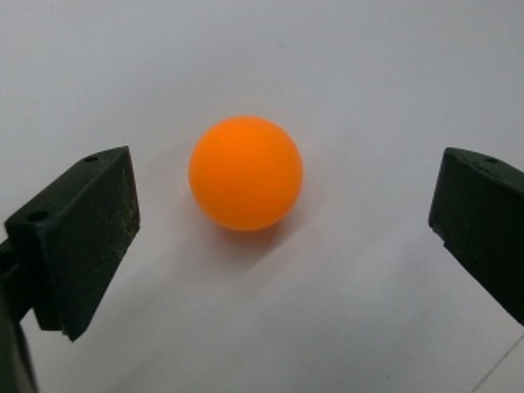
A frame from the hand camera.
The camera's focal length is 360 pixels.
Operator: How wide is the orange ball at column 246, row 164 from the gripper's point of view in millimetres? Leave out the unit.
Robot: 37
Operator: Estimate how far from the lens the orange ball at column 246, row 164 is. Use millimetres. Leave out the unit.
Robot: 111
